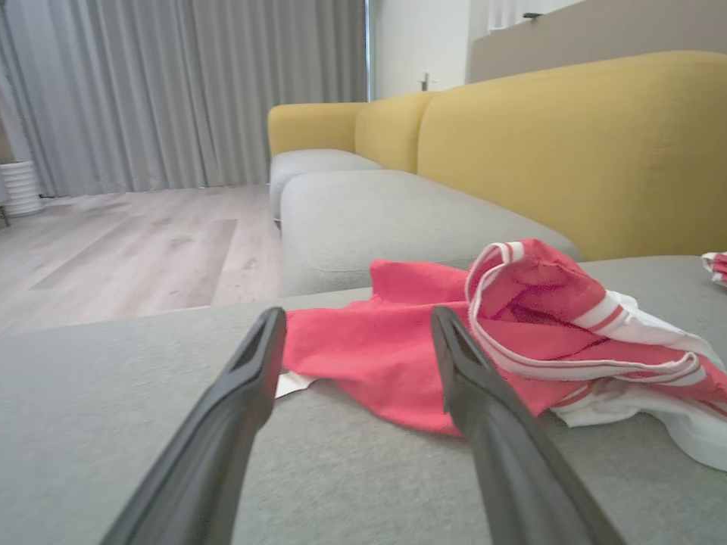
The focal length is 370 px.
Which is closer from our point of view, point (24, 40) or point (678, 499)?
point (678, 499)

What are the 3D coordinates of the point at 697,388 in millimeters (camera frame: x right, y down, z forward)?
(184, 64, 197)

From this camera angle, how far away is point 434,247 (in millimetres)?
674

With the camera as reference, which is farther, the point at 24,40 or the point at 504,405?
the point at 24,40

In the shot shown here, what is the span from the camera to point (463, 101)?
1.267 meters

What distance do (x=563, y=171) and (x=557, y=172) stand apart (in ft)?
0.059

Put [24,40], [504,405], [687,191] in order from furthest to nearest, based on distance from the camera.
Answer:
[24,40], [687,191], [504,405]

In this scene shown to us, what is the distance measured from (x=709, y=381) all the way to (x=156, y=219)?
2610 millimetres

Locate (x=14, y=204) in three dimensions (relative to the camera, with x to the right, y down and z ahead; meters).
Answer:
(-2.386, -0.469, 2.424)

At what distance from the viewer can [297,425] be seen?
0.234 metres

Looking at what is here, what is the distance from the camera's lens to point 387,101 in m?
2.079

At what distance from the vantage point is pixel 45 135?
2.960m

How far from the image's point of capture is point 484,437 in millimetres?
69

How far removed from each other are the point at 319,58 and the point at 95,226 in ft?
7.559

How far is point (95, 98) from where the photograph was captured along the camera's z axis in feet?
9.740

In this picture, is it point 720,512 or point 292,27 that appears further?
point 292,27

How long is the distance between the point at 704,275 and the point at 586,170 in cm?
35.5

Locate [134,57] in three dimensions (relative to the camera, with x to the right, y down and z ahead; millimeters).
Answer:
(-1845, -1741, 2950)

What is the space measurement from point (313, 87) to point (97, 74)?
1.753 m

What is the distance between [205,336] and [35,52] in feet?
12.643

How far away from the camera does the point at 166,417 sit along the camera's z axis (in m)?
0.242

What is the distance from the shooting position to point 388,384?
0.241 meters

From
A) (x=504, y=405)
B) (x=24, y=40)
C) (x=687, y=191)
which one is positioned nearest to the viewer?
(x=504, y=405)
